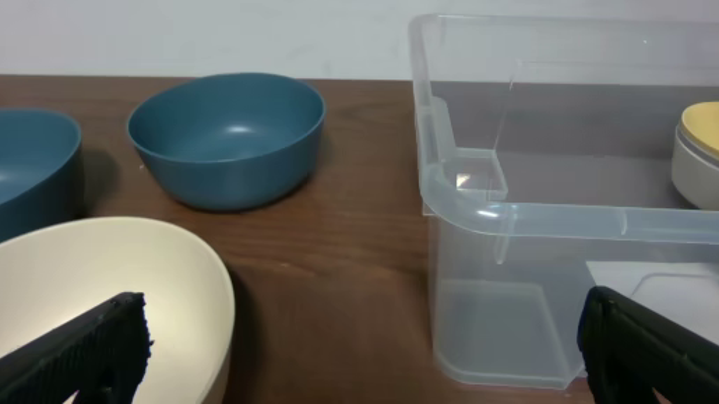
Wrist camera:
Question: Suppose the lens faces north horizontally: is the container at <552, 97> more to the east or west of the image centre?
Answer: east

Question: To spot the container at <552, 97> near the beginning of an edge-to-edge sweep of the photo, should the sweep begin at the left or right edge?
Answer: right

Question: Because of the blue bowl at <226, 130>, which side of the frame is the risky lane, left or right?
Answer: left

